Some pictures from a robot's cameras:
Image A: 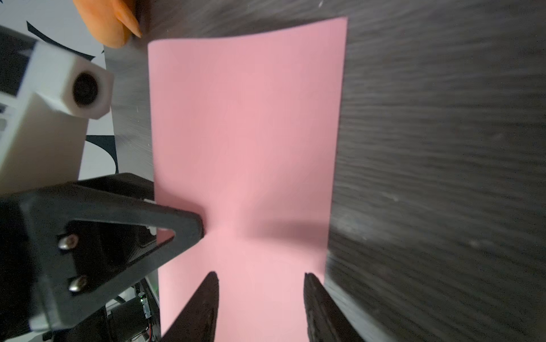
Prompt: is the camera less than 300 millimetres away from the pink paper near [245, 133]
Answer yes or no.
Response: yes

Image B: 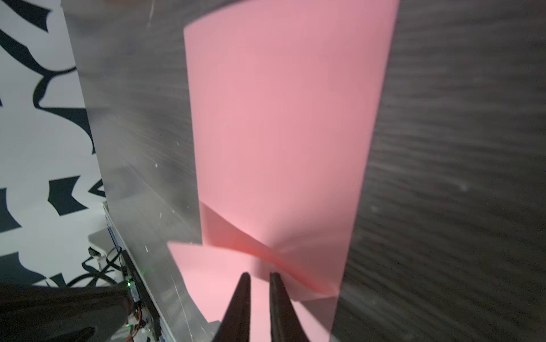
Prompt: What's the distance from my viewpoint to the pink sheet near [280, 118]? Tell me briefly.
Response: Somewhere near 75 millimetres.

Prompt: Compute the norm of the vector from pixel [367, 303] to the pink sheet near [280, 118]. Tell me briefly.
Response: Around 71 millimetres.

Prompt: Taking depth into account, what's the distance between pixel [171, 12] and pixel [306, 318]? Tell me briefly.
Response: Best guess: 172 millimetres.

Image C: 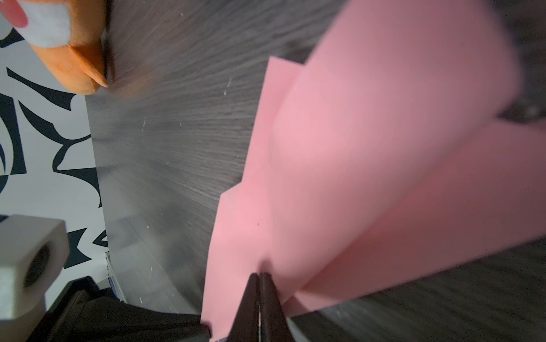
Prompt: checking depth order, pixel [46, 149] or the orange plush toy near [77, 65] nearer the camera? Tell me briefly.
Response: Going with the orange plush toy near [77, 65].

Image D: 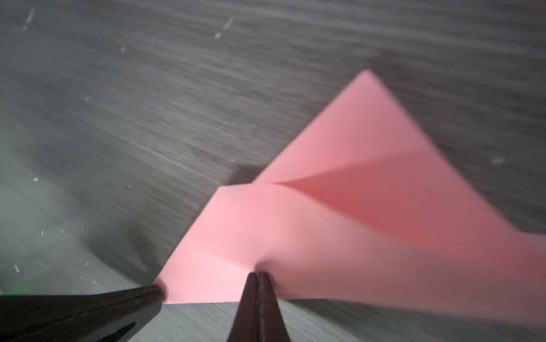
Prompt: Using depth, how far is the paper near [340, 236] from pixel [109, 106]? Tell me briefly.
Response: My estimate is 132 millimetres.

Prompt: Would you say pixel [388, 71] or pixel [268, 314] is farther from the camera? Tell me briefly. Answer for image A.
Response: pixel [268, 314]

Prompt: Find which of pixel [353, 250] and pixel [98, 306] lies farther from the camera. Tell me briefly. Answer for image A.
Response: It would be pixel [98, 306].

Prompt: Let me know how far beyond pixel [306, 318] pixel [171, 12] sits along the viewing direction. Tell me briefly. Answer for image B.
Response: 22 millimetres, approximately.

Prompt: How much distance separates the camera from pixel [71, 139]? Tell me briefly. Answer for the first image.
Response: Roughly 111 millimetres.

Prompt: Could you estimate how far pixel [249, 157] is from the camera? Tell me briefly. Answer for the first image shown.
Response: Roughly 109 millimetres.

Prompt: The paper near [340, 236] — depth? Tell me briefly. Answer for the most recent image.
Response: Depth: 74 millimetres.

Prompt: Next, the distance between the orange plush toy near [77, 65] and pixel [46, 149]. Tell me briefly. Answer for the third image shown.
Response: approx 410 millimetres

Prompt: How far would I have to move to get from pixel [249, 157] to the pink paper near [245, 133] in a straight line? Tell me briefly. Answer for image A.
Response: Straight line: 13 millimetres.

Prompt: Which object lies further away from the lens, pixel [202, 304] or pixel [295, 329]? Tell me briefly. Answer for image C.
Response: Farther: pixel [202, 304]

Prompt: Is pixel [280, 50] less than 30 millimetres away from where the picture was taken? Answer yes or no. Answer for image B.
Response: no

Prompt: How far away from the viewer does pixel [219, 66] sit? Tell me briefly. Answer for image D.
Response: Estimated at 77 millimetres.

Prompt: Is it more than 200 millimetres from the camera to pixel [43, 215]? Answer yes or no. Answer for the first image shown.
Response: no

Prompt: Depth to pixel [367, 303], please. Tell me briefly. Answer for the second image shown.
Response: 69 millimetres from the camera.

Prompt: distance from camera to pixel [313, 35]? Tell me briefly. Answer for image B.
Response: It's 61 millimetres away.

